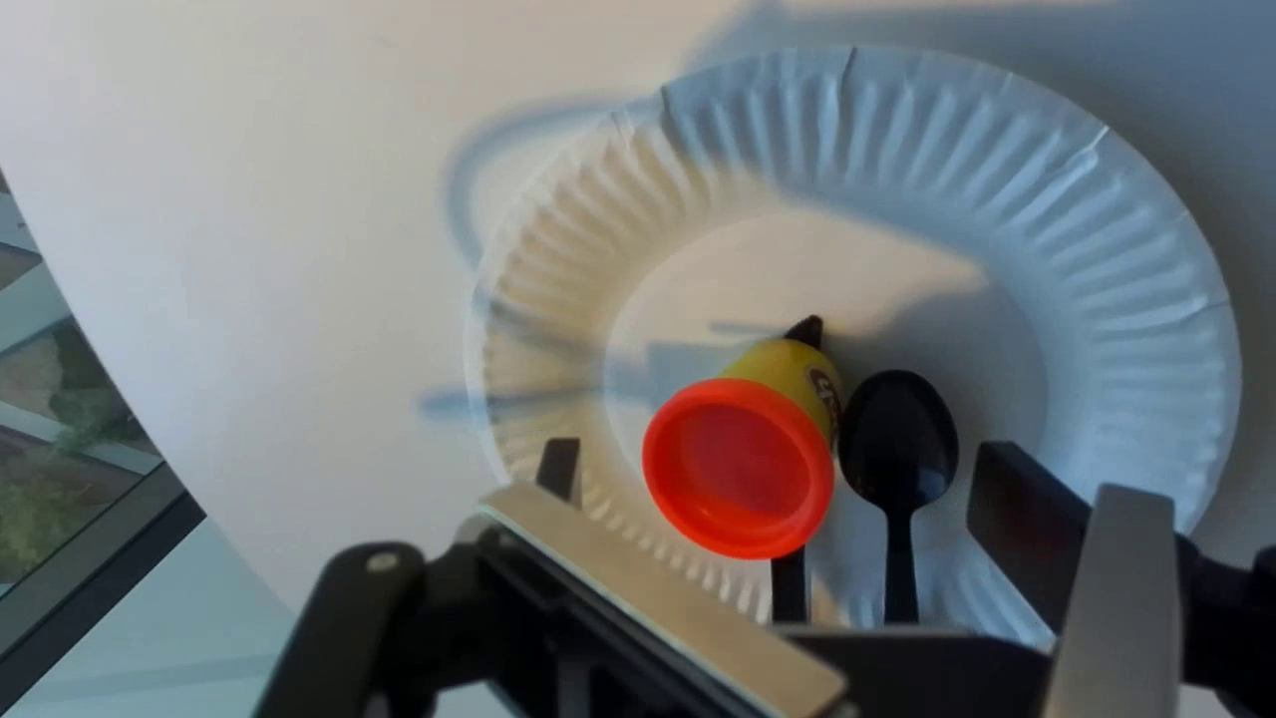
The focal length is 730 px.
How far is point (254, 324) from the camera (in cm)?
28.6
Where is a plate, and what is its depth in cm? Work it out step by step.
Pixel: (874, 187)
Endpoints: (477, 303), (1239, 369)
Size in the image = √((1239 - 477)² + (369 - 303)²) = 765 px
Actual size ≈ 21.5 cm
Depth = focal length × actual size / size in the image = 730 × 21.5 / 765 = 20.5 cm
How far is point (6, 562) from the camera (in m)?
1.032
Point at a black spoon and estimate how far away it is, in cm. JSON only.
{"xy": [897, 437], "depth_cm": 22.6}
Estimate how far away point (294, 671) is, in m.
0.080
